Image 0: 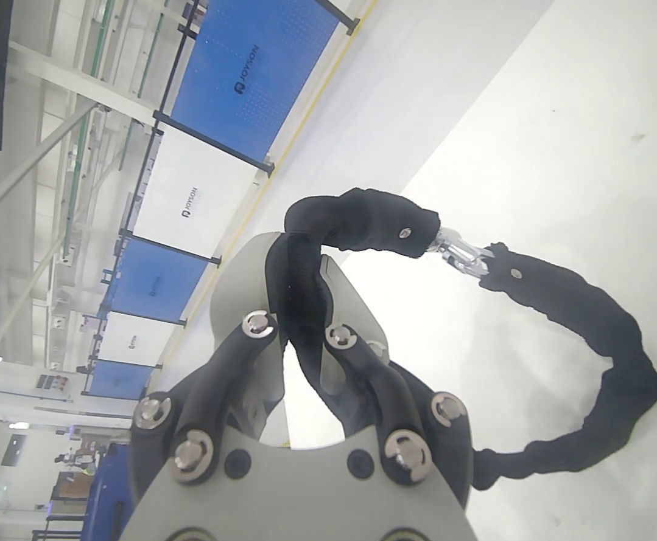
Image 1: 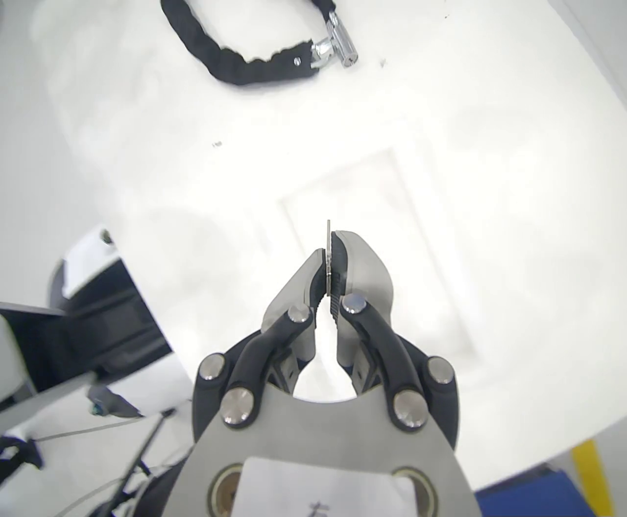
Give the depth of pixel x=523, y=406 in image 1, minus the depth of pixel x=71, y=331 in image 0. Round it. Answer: -14 feet
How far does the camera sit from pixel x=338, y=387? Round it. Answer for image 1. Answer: 1 foot
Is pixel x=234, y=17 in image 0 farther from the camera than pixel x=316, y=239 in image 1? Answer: yes
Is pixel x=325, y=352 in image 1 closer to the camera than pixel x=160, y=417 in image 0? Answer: no
